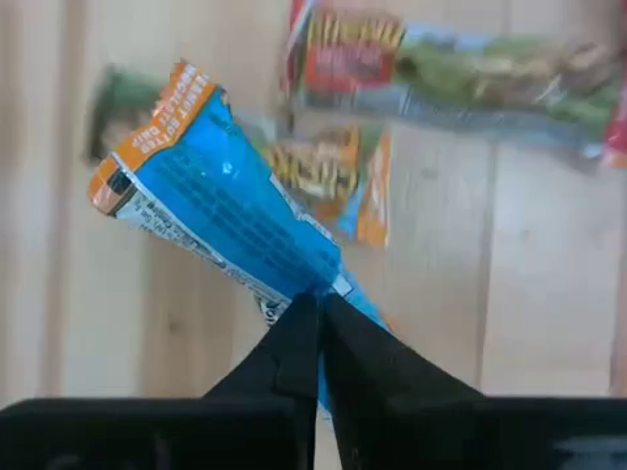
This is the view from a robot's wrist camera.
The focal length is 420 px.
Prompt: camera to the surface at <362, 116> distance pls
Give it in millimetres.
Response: 164 millimetres

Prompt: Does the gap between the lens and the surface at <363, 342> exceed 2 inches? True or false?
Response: true

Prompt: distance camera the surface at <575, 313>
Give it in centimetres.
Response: 16.1 centimetres

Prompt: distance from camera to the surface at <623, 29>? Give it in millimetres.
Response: 158 millimetres

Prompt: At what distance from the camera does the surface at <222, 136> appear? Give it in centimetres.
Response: 9.2 centimetres

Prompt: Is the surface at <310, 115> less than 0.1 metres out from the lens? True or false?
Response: false

